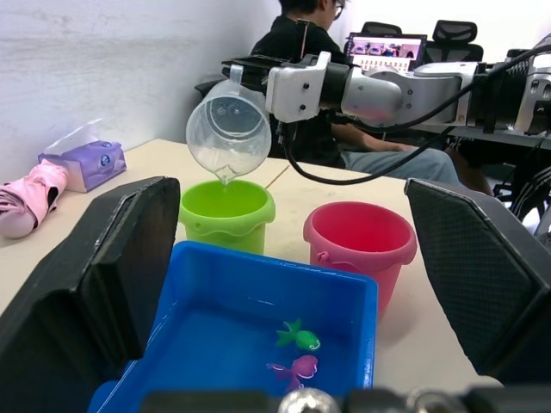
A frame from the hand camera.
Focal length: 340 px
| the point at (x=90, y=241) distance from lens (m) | 0.061 |
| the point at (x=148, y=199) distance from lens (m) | 0.073 |
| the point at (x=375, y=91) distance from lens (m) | 0.294 |
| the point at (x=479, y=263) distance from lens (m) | 0.066 |
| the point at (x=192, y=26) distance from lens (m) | 0.925 |
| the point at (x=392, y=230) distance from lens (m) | 0.325 |
